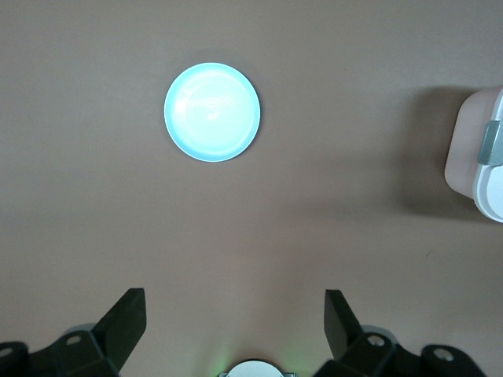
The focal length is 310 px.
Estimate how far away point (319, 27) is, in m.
0.558
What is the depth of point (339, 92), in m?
0.581
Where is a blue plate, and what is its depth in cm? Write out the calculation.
Position in the image: (212, 112)
Edge pixels: (212, 63), (212, 162)
Apparent size = 162 - 63 = 99 px
Physical size ≈ 18.6 cm
Distance from the camera = focal length · physical size / apparent size = 310 · 18.6 / 99 = 58.2 cm
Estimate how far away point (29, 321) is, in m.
0.726
